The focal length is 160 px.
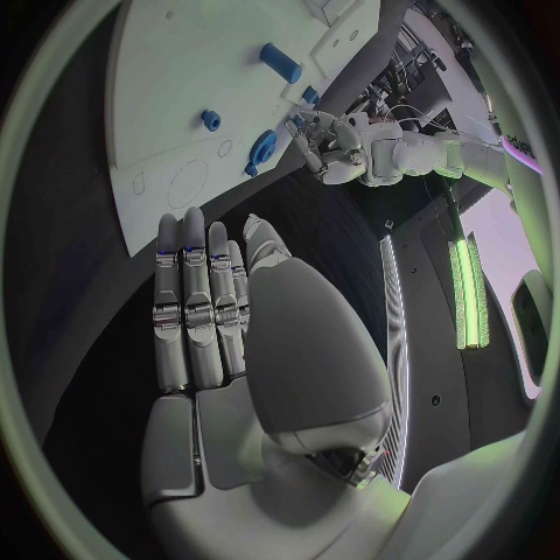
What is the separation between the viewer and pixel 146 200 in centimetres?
11.8

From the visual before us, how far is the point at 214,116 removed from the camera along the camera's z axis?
96mm

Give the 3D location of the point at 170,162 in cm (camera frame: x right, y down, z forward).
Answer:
(-10.2, -9.1, 11.7)

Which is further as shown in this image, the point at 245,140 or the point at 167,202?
the point at 245,140

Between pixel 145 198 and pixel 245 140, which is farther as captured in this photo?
pixel 245 140

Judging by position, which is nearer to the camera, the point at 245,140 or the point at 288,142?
the point at 245,140

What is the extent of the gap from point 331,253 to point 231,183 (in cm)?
122.2

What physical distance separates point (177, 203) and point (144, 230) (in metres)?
0.053

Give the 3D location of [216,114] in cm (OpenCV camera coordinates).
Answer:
(-4.9, -10.9, 9.7)

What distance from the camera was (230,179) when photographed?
0.258 m

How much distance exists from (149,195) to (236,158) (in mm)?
149

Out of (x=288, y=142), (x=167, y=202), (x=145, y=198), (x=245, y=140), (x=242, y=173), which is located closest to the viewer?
(x=145, y=198)

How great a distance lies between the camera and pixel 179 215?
19.5cm

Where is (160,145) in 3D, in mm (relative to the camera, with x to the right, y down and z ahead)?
(-93, -86, 88)

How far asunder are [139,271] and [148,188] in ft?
0.444

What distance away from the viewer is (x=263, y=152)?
0.247m

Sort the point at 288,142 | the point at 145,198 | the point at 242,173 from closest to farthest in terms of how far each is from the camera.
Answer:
the point at 145,198 → the point at 242,173 → the point at 288,142

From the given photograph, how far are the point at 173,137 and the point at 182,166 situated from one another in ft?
0.151

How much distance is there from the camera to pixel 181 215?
20.1 cm

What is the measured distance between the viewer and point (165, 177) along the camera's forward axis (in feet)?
0.406

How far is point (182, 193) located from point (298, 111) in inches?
9.41

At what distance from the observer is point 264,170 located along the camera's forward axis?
1.220 ft

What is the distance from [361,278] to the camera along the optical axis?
5.161 feet
